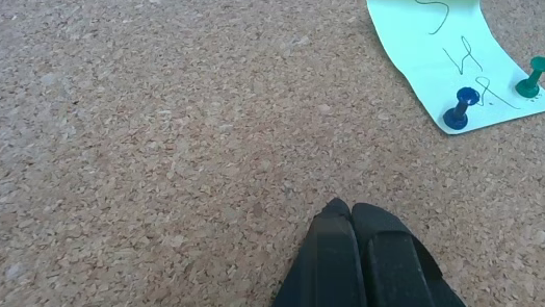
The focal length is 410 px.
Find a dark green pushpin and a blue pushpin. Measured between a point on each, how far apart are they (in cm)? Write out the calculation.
Dark green pushpin: pixel (533, 76), depth ~ 13.9 cm
Blue pushpin: pixel (462, 110), depth ~ 12.7 cm
Offset across the image ~ 3.2 cm
Depth offset = 13.9 - 12.7 = 1.2 cm
Distance = sqrt(offset across the image**2 + depth offset**2) = sqrt(3.2**2 + 1.2**2) = 3.4 cm
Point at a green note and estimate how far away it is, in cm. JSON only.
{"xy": [458, 49], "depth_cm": 15.8}
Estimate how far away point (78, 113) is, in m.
0.12
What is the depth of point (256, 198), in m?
0.11
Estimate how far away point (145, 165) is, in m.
0.11
